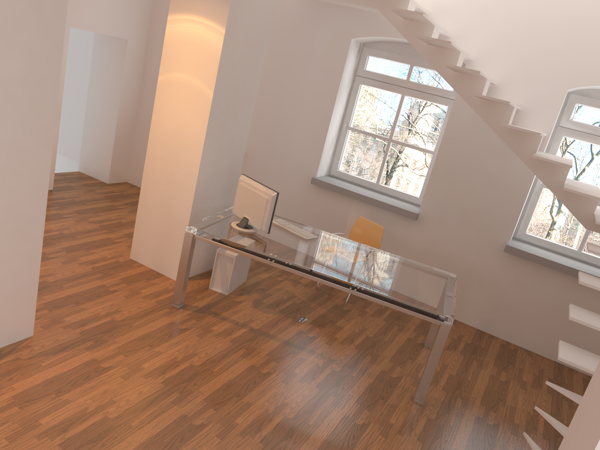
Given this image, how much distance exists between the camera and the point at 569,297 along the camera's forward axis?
5.19 m

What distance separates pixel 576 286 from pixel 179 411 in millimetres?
4008

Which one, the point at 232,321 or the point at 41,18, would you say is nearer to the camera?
the point at 41,18

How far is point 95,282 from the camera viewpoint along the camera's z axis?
4590mm

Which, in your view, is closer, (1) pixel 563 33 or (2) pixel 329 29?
(1) pixel 563 33

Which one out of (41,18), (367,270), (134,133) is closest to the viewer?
(41,18)

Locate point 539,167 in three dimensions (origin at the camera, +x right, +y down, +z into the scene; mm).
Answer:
(2086, -503, 4529)

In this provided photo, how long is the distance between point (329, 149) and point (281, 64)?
1.17 m

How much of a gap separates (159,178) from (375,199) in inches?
94.4

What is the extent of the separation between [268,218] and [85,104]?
4.86 metres

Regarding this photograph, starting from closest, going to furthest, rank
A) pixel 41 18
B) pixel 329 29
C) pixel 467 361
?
pixel 41 18 < pixel 467 361 < pixel 329 29

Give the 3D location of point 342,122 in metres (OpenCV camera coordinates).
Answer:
(0.52, -1.26, 6.38)

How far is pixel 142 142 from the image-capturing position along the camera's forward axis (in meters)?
7.44

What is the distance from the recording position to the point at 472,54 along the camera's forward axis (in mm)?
5259

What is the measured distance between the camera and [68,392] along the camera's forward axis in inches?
125

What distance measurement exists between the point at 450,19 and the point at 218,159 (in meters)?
2.77

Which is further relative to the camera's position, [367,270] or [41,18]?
[367,270]

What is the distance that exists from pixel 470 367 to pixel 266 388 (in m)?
2.08

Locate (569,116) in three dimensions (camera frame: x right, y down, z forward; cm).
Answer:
(272, -110, 524)

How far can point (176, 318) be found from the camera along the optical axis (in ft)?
14.2

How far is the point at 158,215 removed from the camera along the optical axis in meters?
4.97

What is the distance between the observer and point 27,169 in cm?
315

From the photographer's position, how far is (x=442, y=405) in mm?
4061
